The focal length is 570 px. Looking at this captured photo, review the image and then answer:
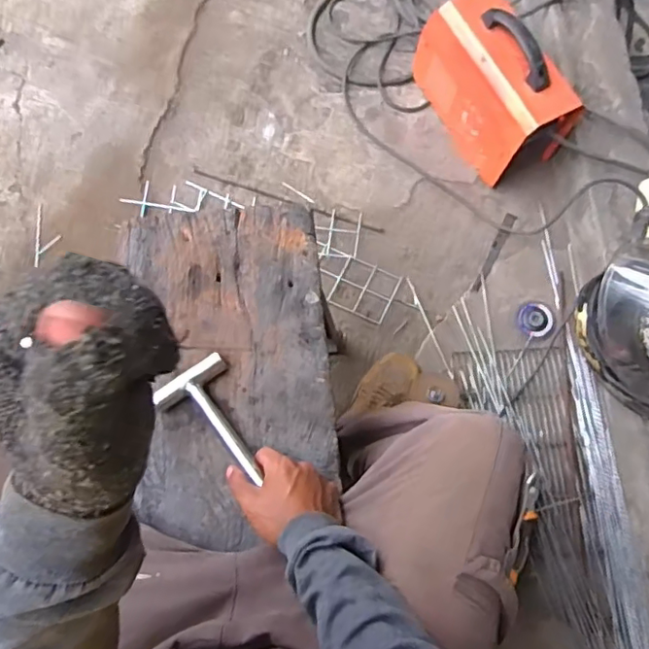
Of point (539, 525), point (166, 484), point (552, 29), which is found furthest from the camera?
point (552, 29)

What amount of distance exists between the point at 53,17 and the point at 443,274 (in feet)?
3.558

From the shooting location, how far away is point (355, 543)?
1.682ft

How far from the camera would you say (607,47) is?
4.075ft

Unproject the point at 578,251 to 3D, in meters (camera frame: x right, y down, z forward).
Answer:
(0.519, -0.148, 1.172)

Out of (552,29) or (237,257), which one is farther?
(552,29)

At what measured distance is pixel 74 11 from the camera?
136.8cm

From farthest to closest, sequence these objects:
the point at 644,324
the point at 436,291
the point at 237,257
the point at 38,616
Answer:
the point at 436,291 → the point at 644,324 → the point at 237,257 → the point at 38,616

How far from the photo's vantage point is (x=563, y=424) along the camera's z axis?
3.475 feet

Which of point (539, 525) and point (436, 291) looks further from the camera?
point (436, 291)

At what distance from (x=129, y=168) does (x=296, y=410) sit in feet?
2.626

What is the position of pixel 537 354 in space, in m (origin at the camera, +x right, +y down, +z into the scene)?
(0.414, 0.060, 1.103)

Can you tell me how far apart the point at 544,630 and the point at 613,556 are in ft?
0.591

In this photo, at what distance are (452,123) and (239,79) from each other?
48.8cm

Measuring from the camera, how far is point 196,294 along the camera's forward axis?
0.706m

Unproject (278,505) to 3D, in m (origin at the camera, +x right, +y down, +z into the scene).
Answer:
(-0.045, 0.179, 0.548)

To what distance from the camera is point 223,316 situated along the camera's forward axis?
69.6cm

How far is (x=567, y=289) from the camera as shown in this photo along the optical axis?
3.765 feet

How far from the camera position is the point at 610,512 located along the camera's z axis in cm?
101.0

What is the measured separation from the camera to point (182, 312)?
2.294 feet

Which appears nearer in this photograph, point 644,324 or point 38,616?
point 38,616

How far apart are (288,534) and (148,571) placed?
0.136 m

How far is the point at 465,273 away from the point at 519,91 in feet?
1.127
